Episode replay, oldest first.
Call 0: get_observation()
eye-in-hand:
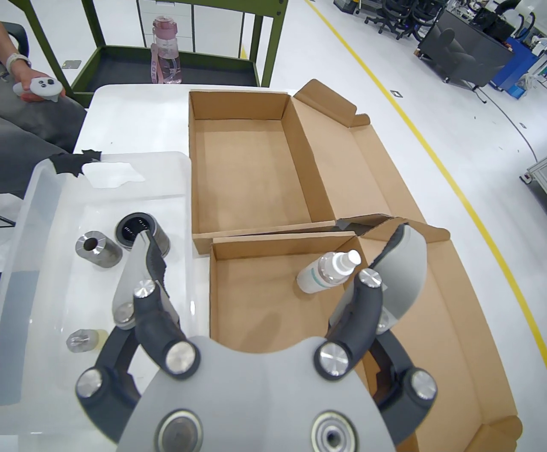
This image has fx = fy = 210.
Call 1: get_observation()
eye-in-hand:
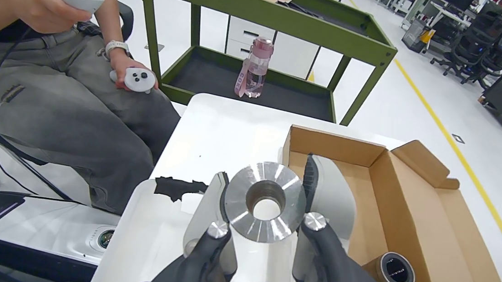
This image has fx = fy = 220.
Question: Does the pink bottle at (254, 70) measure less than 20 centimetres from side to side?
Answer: yes

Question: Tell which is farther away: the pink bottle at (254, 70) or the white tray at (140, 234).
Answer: the pink bottle

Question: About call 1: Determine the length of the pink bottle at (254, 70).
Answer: roughly 22.7 centimetres

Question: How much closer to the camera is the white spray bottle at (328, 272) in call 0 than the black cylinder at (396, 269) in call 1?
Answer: 6.8 centimetres

